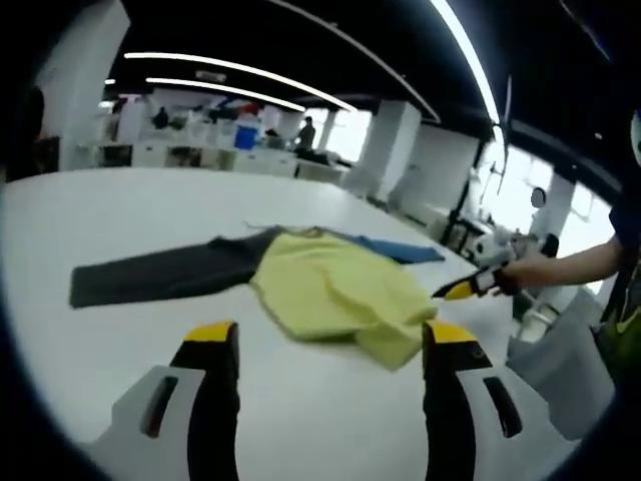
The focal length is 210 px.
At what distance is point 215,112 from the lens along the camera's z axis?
4576 mm

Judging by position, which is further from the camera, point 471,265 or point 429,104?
point 429,104

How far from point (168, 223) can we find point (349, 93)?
16.827 ft

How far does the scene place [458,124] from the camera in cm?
356.8

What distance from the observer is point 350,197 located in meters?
1.13

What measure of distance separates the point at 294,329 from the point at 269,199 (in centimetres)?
54.7

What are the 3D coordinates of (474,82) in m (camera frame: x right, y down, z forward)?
(2.168, -2.289, 1.965)

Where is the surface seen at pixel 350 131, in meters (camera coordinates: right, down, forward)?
(0.535, -2.659, 4.951)

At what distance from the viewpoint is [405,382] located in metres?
0.20

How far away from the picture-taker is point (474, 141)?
339.0 centimetres

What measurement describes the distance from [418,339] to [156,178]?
0.91m

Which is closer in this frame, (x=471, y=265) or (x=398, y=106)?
(x=471, y=265)

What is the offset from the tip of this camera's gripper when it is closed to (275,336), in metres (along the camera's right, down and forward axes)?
(-0.061, 0.069, 0.104)

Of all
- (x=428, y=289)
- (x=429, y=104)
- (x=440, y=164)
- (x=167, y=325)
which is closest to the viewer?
(x=167, y=325)

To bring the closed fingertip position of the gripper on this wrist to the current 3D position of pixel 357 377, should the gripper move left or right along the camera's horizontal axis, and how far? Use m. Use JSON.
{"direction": "right", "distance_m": 0.034}

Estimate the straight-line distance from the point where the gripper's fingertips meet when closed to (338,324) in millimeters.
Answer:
148

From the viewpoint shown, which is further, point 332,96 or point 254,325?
point 332,96

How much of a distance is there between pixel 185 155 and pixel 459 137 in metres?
5.84

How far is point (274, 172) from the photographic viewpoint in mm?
2413

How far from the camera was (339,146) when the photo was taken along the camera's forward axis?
5181 mm

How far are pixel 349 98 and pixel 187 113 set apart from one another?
14.271 ft

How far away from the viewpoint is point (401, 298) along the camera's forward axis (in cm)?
35.0

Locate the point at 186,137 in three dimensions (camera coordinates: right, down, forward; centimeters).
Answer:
(-147.2, -101.7, 166.3)

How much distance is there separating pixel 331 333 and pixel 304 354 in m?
0.04

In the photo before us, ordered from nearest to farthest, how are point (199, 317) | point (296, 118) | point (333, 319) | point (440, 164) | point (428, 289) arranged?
point (199, 317) < point (333, 319) < point (428, 289) < point (440, 164) < point (296, 118)

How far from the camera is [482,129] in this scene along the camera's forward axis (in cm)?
316.0

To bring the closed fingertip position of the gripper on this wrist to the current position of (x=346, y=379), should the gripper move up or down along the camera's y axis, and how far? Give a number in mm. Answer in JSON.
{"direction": "down", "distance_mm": 108}
